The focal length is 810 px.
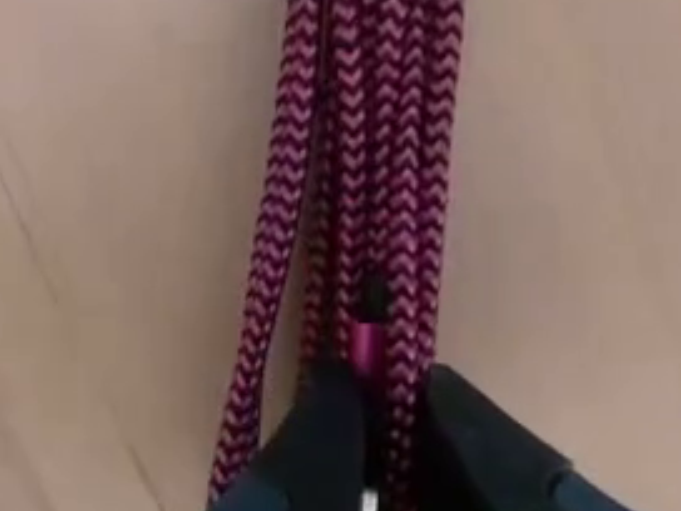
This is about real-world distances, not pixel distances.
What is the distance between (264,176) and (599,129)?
1.88 inches

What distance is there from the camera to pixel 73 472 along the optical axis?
4.52 inches

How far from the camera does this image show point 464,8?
0.358 feet

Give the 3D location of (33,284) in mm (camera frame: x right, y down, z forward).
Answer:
(-42, 4, 108)

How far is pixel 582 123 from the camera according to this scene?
115 millimetres

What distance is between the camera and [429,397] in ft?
0.307

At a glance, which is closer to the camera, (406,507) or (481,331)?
(406,507)

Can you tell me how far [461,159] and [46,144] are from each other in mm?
56

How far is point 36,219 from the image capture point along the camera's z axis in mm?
107

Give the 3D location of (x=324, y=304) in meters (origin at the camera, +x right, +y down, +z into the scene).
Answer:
(-0.002, 0.006, 0.107)

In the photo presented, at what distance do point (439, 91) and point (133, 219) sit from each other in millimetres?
44

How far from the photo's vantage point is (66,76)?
0.340 ft

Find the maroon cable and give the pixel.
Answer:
[369,101]

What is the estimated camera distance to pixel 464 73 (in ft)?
0.363

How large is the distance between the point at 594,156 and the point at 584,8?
0.020m

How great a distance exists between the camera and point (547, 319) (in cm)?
12.0
